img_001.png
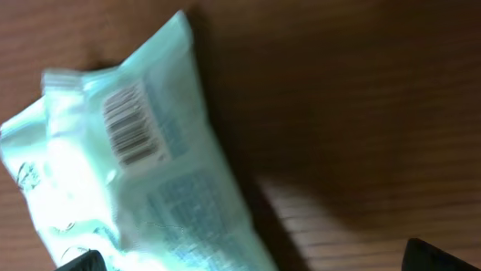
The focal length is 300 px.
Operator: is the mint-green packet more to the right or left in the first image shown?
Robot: left
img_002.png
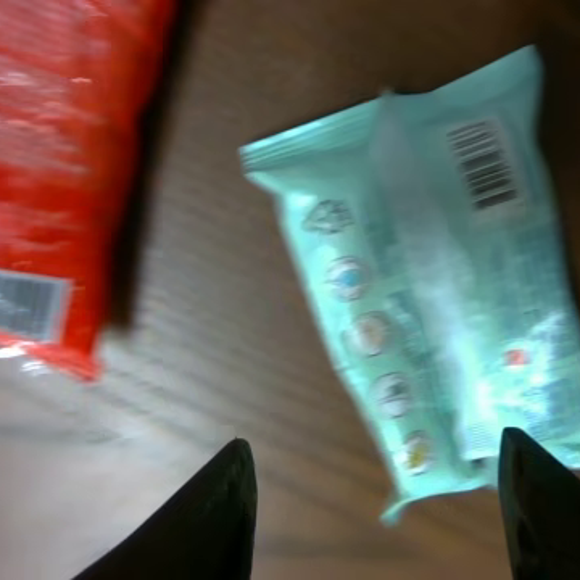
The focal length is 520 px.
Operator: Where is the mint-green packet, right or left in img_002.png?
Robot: right
